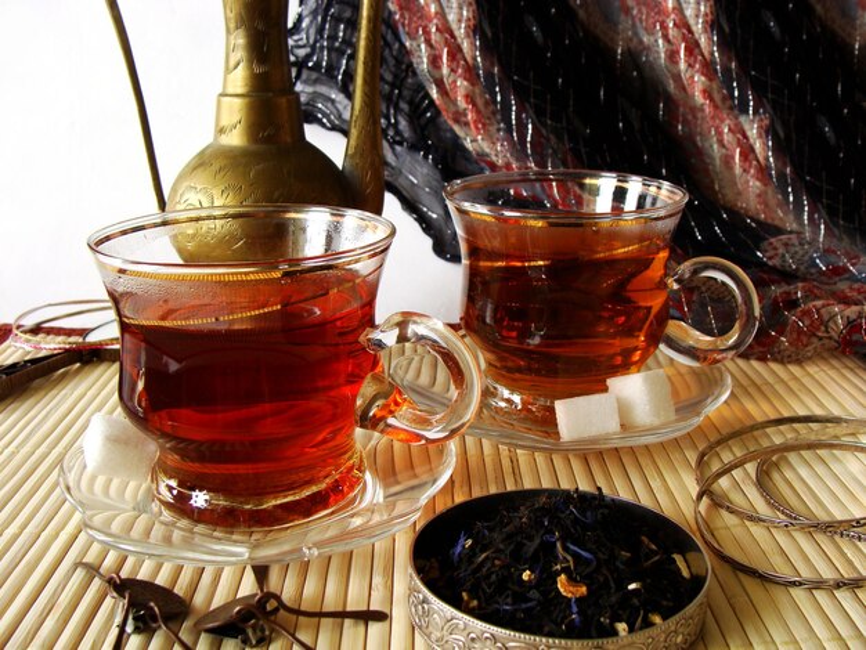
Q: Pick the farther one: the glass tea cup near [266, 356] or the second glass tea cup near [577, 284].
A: second glass tea cup
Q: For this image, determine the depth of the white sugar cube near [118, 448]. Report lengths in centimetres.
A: 43.6
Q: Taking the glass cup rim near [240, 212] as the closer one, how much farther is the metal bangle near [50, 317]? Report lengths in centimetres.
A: 19.6
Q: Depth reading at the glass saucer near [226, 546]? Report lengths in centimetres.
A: 40.0
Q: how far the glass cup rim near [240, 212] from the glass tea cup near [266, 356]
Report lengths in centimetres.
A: 6.3
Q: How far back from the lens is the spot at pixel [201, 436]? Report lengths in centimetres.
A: 41.9
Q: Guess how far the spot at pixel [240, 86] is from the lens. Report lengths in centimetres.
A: 55.9
